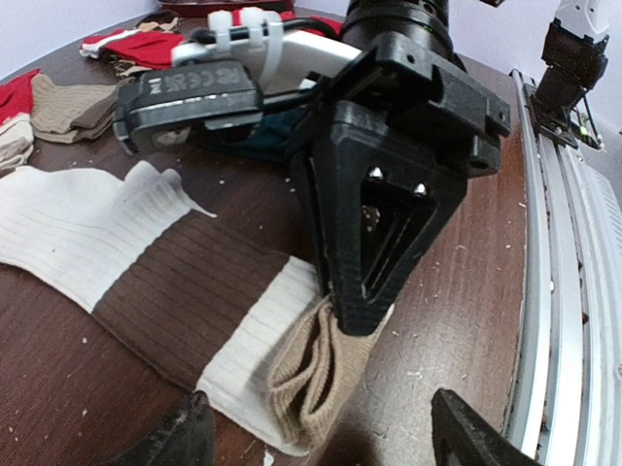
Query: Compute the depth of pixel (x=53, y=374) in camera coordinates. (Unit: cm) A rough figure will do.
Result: 11 cm
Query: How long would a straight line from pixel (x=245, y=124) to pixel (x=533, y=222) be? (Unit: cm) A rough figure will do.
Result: 22 cm
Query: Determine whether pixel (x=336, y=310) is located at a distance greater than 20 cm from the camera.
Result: No
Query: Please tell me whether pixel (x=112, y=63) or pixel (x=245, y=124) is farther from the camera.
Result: Pixel (x=112, y=63)
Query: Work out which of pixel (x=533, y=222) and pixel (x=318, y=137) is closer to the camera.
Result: Pixel (x=318, y=137)
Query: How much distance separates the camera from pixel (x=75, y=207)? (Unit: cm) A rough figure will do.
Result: 16 cm
